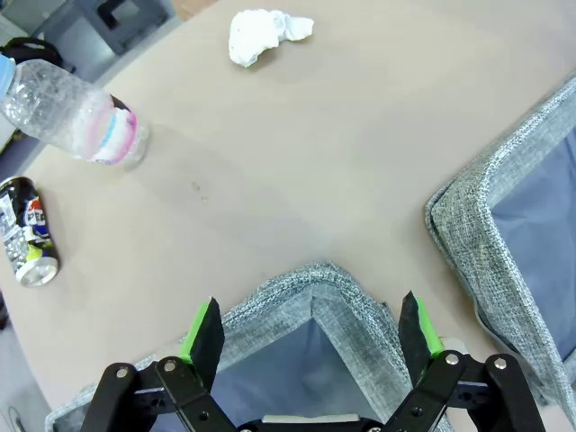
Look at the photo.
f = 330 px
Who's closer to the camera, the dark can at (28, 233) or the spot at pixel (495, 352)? The spot at pixel (495, 352).
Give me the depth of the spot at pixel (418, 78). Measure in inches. 9.6 inches.
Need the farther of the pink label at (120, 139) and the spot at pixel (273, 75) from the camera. The spot at pixel (273, 75).
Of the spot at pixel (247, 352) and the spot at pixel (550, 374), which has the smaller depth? The spot at pixel (550, 374).
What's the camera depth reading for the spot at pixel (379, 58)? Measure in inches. 9.9 inches.
